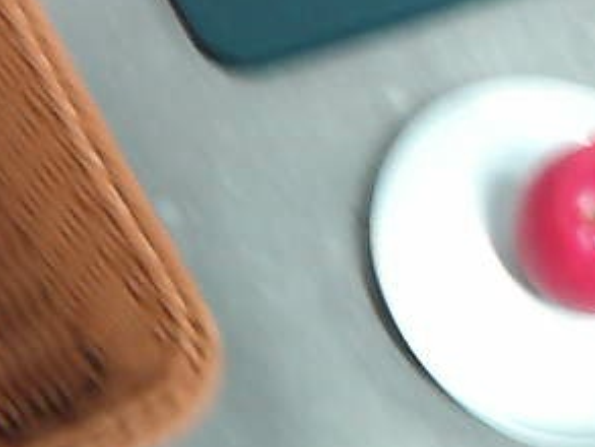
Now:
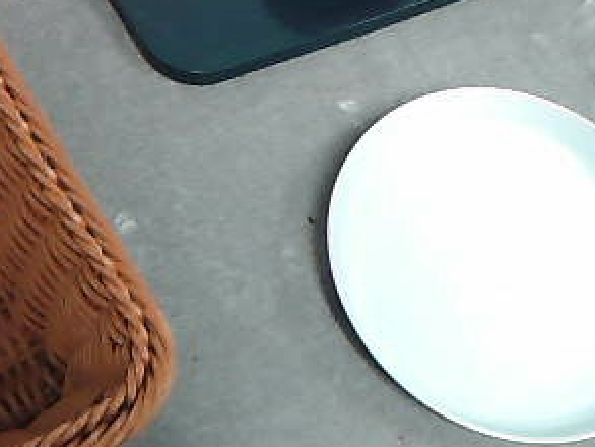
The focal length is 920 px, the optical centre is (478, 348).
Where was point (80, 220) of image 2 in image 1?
[127, 212]
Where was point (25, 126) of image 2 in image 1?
[73, 114]
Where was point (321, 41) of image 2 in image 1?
[370, 30]
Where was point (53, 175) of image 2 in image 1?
[101, 166]
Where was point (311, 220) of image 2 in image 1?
[355, 214]
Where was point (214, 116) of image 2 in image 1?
[260, 104]
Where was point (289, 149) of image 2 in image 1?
[334, 140]
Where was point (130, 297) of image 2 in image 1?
[175, 291]
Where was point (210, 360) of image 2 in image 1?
[250, 354]
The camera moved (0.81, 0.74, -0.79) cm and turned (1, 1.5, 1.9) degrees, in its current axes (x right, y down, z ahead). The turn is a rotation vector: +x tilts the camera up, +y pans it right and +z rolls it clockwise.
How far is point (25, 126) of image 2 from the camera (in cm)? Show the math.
In image 1: (73, 114)
Lens distortion: small
Corrected for the turn = (73, 114) rotated by (-1, -1.5, -1.9) degrees = (38, 142)
Disparity in y = 142 - 126 = 16 px
Pixels from centre = 142 - 348 = -206 px
Depth = (focal length * move down - pixels from centre * move ahead) / disparity = (920 * 0.74 - (-206) * (-0.79)) / 16 = (680.8 - 162.74) / 16 = 518.06 / 16 = 32.4 cm
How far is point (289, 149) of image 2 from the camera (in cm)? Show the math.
In image 1: (334, 140)
Lens distortion: small
Corrected for the turn = (334, 140) rotated by (-1, -1.5, -1.9) degrees = (303, 161)
Disparity in x = 303 - 289 = 14 px
Pixels from centre = 303 - 478 = -175 px
Depth = (focal length * move right - pixels from centre * move ahead) / disparity = (920 * 0.81 - (-175) * (-0.79)) / 14 = (745.2 - 138.25) / 14 = 606.95 / 14 = 43.4 cm
